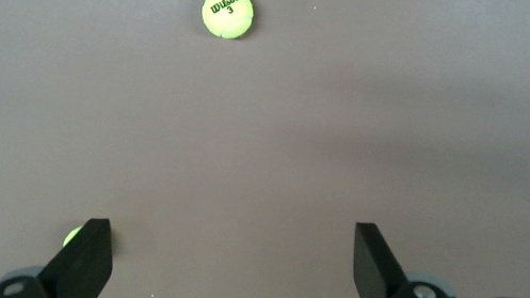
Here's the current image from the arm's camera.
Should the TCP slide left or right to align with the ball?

Left

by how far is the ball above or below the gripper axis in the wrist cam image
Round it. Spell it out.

Thirteen centimetres up

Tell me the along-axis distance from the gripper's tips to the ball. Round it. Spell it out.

Thirty-nine centimetres

